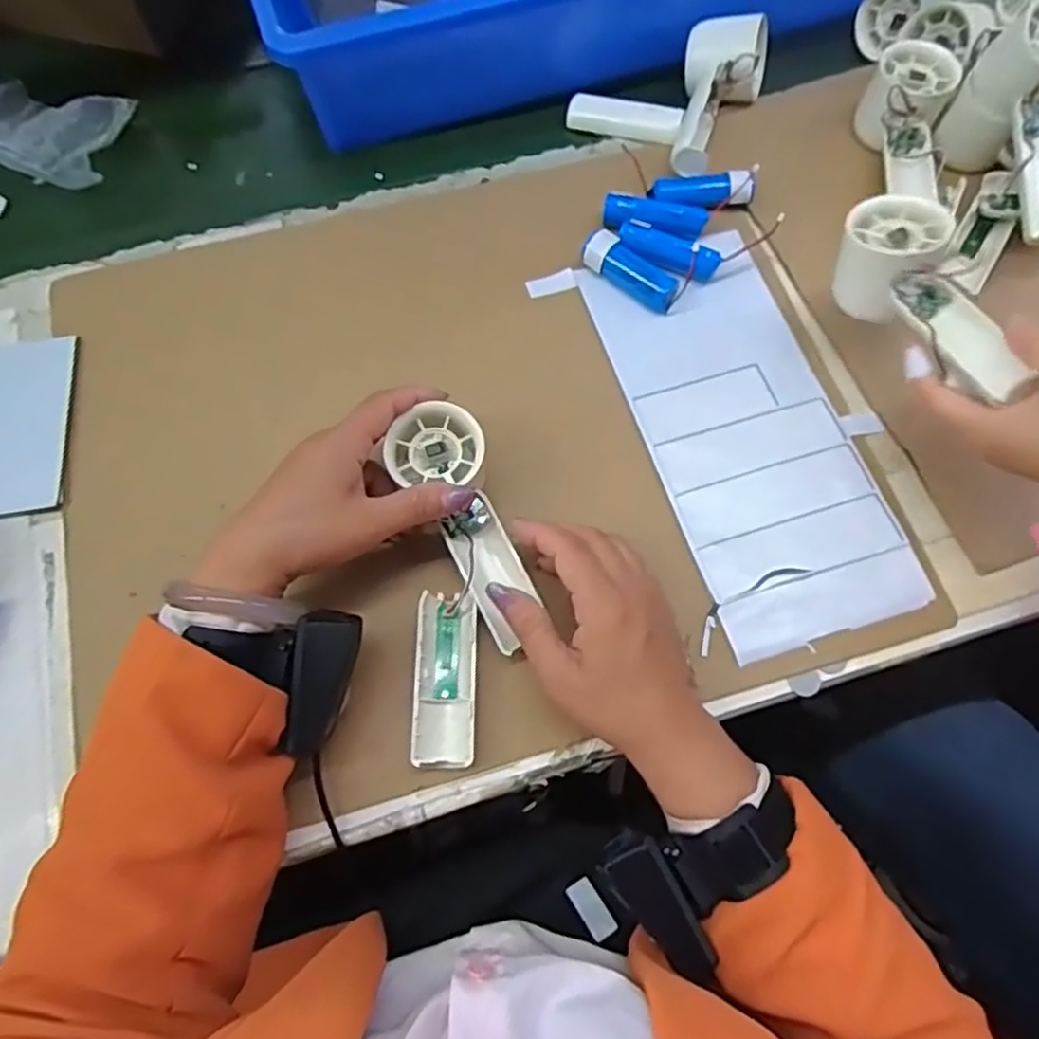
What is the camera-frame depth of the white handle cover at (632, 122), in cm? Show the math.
Edge pixels: (567, 110), (678, 128)
Physical size parallel to the image plane ≈ 9.1 cm
Size in the image = √((678 - 567)² + (128 - 110)²) = 112 px
Focal length ≈ 710 px
Depth = focal length · physical size / size in the image = 710 · 9.1 / 112 = 57.7 cm
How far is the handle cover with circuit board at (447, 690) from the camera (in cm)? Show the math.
Edge pixels: (442, 594), (437, 769)
Physical size parallel to the image plane ≈ 9.9 cm
Size in the image = √((442 - 437)² + (769 - 594)²) = 175 px
Depth = focal length · physical size / size in the image = 710 · 9.9 / 175 = 40.2 cm
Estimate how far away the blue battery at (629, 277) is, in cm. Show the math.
Edge pixels: (585, 241), (675, 300)
Physical size parallel to the image plane ≈ 7.5 cm
Size in the image = √((675 - 585)² + (300 - 241)²) = 108 px
Depth = focal length · physical size / size in the image = 710 · 7.5 / 108 = 49.3 cm
